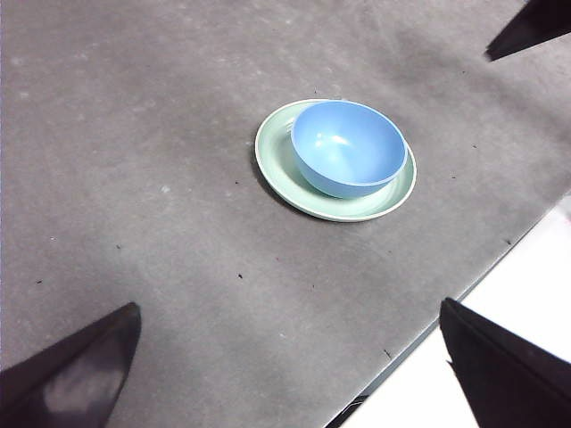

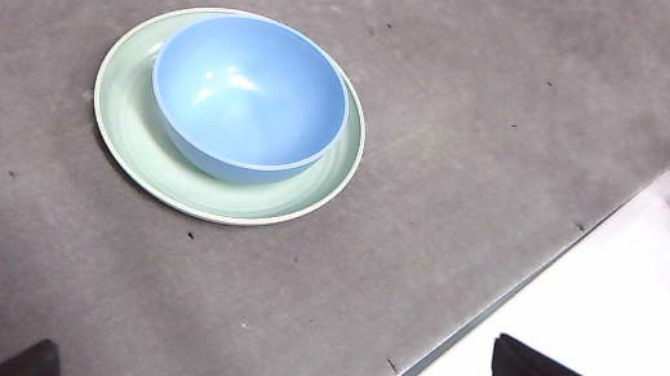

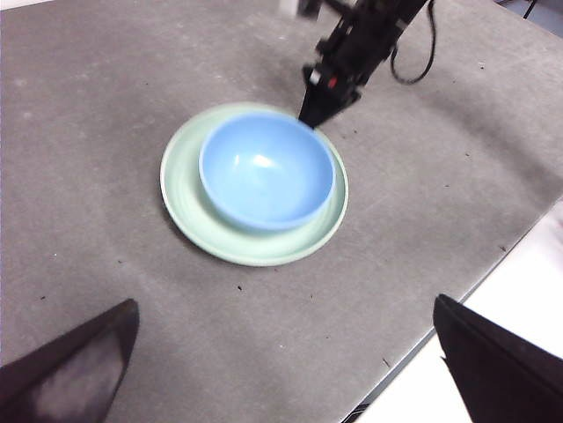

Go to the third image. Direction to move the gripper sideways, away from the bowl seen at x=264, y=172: right.
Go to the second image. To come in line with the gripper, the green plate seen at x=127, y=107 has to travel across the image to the right.
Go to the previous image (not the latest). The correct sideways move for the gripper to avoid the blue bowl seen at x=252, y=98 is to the right.
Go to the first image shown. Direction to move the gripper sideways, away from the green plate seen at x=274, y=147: right.
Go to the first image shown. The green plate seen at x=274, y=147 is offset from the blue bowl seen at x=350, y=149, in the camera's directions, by 9.6 centimeters left, 0.1 centimeters up and 1.1 centimeters back.
